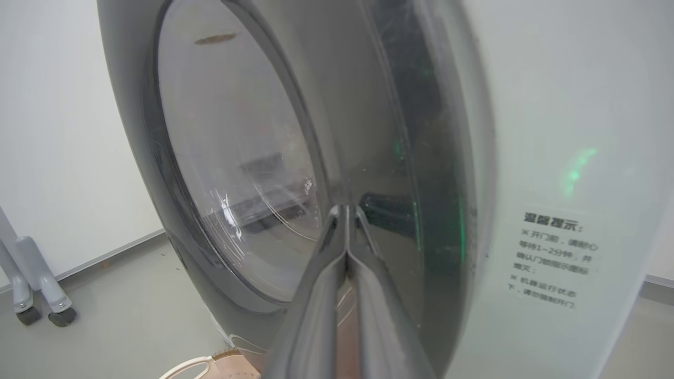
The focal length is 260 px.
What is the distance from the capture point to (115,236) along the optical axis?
856mm

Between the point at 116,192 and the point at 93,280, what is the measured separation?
287 mm

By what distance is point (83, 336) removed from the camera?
2.009 ft

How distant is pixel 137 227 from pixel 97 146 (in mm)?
300

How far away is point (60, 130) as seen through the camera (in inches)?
28.23

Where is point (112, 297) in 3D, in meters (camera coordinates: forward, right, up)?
(0.733, -0.639, -0.321)

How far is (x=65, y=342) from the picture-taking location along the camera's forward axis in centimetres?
59.5

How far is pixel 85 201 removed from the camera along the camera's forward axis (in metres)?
0.779

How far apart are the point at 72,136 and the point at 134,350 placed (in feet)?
2.071

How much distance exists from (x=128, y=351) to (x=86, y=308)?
0.856 feet

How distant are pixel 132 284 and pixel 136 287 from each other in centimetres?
2.4

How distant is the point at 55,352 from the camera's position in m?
0.571

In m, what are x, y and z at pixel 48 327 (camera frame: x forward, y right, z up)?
(0.640, -0.750, -0.372)

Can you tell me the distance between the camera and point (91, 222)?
799 mm

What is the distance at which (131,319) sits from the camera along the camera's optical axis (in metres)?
0.660

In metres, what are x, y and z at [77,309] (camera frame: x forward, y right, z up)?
(0.699, -0.719, -0.345)

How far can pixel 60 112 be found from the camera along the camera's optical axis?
2.352ft
